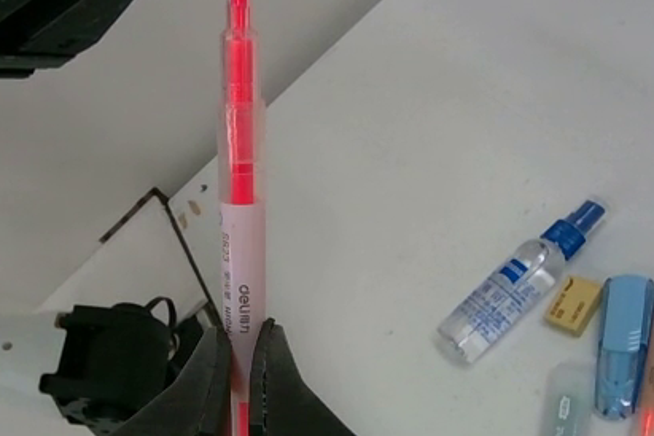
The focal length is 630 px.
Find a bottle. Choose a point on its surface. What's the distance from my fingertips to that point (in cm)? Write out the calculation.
Where the fingertips would meet: pixel (249, 340), depth ≈ 14.9 cm
Bottle: pixel (517, 285), depth ≈ 38.6 cm
Ahead = object depth − fingertip depth = 38.6 − 14.9 = 23.7 cm
Right of the fingertips ≈ 15.7 cm
Down from the fingertips ≈ -0.3 cm
Total distance = √(ahead² + right² + down²) = √(23.7² + 15.7² + (-0.3)²) = 28.4 cm
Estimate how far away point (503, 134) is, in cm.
48.3
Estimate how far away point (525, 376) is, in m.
0.39
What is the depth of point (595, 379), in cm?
35.5
